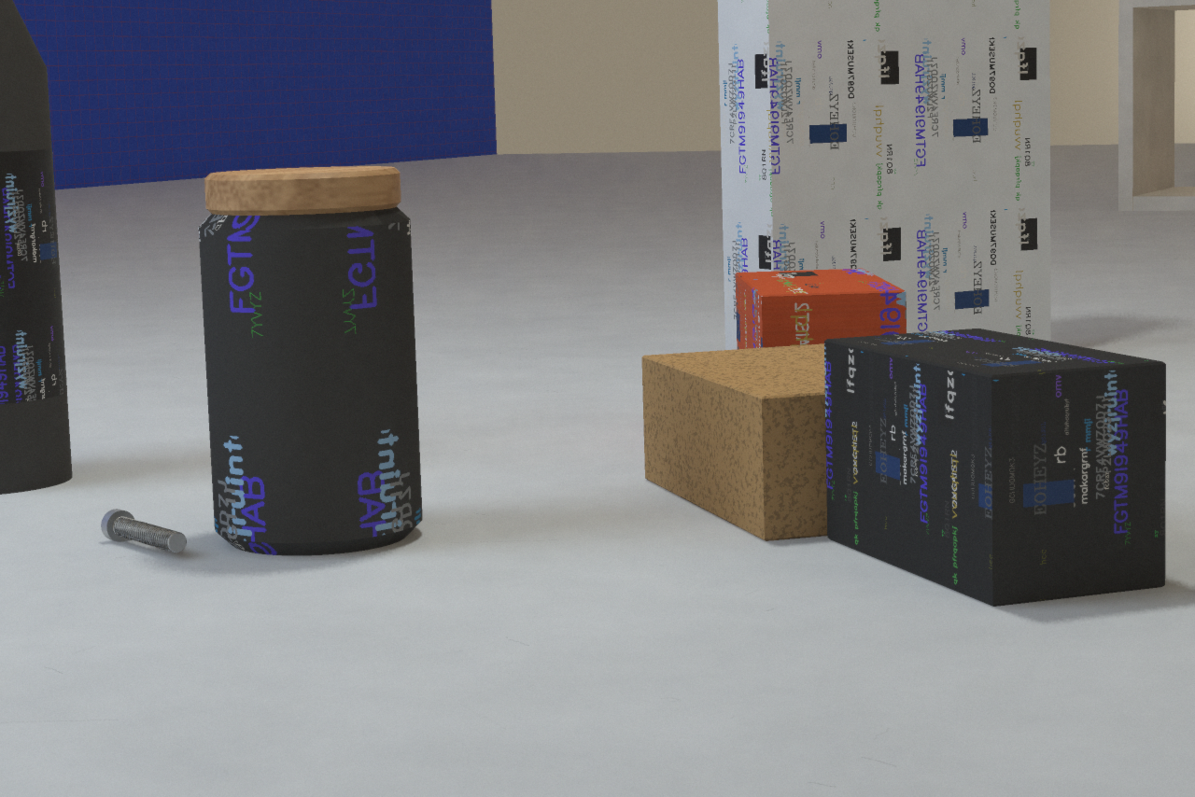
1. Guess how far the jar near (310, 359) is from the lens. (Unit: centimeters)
From the look of it, the jar near (310, 359) is 83.2 cm from the camera.
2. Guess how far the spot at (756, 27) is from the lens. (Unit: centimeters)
From the look of it, the spot at (756, 27) is 126.0 cm from the camera.
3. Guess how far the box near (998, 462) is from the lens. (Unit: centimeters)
From the look of it, the box near (998, 462) is 72.6 cm from the camera.
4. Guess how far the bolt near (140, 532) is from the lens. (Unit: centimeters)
From the look of it, the bolt near (140, 532) is 86.4 cm from the camera.
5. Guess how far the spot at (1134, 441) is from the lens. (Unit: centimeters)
From the look of it, the spot at (1134, 441) is 74.2 cm from the camera.
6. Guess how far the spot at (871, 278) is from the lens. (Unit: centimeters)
From the look of it, the spot at (871, 278) is 109.7 cm from the camera.
